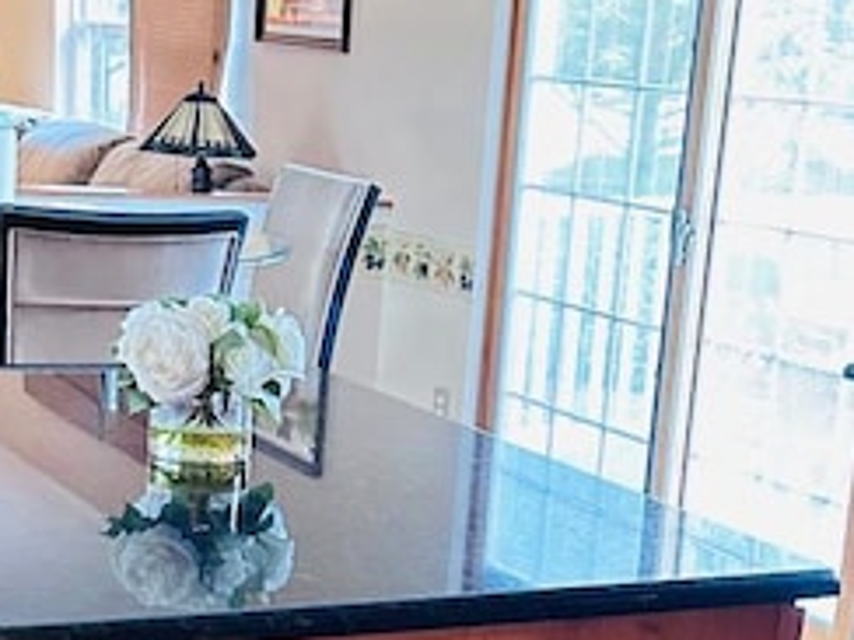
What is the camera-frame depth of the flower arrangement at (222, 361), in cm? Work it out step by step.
Opposite edges: (116, 359), (306, 359)
Real size across the view ≈ 20.5 cm
Size in pixels = 306 − 116 = 190 px
Focal length ≈ 2050 px
Depth = focal length × real size / size in pixels = 2050 × 20.5 / 190 = 221.2 cm
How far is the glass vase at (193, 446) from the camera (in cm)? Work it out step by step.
Opposite edges: (146, 446), (253, 446)
Real size across the view ≈ 11.7 cm
Size in pixels = 253 − 146 = 107 px
Depth = focal length × real size / size in pixels = 2050 × 11.7 / 107 = 224.2 cm
